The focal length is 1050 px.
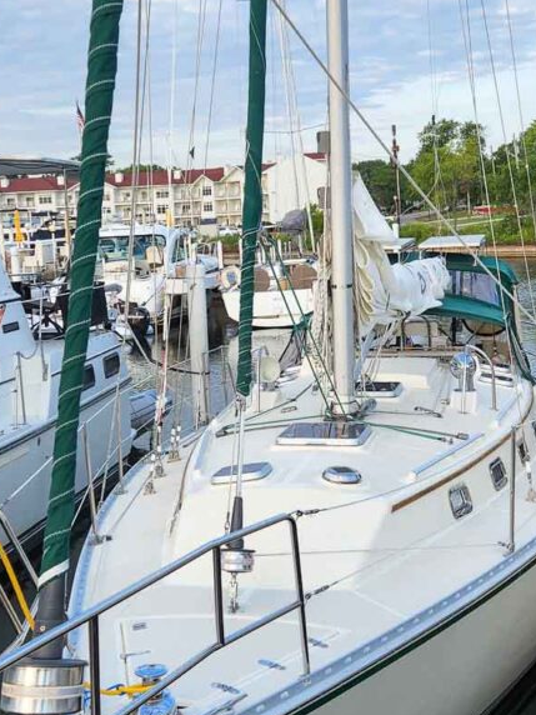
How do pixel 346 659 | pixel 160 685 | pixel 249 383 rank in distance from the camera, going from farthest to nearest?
pixel 249 383 > pixel 346 659 > pixel 160 685

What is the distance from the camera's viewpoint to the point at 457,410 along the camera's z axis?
8524 mm

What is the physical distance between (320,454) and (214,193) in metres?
72.1

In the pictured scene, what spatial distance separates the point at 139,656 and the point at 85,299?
1.88 meters

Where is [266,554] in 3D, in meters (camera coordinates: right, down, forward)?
(-0.01, 1.13, 5.97)

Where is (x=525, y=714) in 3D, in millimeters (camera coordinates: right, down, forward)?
(1834, 2533, 7337)

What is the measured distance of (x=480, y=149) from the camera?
37.4 feet

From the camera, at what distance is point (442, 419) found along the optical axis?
8157mm

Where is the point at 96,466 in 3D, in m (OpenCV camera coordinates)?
(-2.29, 1.46, 13.94)

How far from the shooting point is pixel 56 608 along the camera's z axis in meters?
3.98

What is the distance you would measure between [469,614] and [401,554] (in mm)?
573

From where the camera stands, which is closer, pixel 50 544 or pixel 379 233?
pixel 50 544

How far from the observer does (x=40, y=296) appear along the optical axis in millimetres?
15182

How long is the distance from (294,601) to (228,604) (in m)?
0.62

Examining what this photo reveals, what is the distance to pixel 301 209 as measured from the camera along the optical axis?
10967 mm

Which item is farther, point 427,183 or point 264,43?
point 427,183

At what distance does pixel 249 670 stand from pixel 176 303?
29.4 m

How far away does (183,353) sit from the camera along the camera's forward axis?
29.8m

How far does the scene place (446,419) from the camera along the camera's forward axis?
8.19 m

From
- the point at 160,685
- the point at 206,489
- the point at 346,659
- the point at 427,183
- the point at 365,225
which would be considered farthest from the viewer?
the point at 427,183

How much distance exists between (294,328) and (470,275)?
4.17 metres

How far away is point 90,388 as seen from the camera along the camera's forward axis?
551 inches
